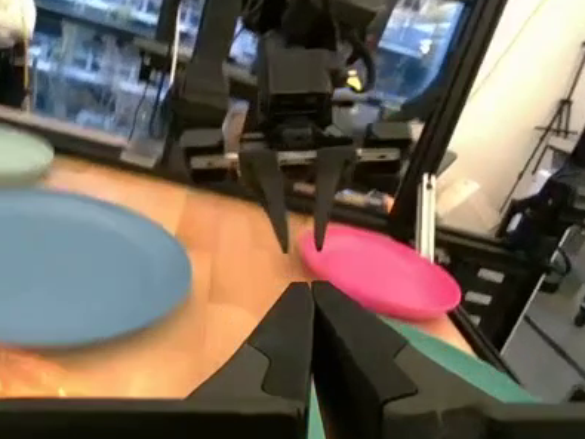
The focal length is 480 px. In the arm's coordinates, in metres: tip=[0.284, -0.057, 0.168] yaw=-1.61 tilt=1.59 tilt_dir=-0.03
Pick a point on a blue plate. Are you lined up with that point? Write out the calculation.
Blue plate: at (28, 269)
Where the gripper would land, going straight down: below the image
Gap right in the image ≈ -0.162 m
Gap up in the image ≈ 0.263 m
Image right, in the arm's axes = (cos(yaw), sin(yaw)) = (cos(-1.61), sin(-1.61)) = (-0.039, -0.999)
Image up, in the arm's axes = (-sin(yaw), cos(yaw)) = (0.999, -0.039)
Move = gap right × image right + gap up × image up = -0.162 × (-0.039, -0.999) + 0.263 × (0.999, -0.039) = (0.269, 0.152) m
New position = tip + move = (0.284, -0.057) + (0.269, 0.152) = (0.553, 0.095) m
Distance to move = √(0.269² + 0.152²) = 0.309 m
Lined up (within 0.02 m)? 0.309 ≥ 0.02, so no
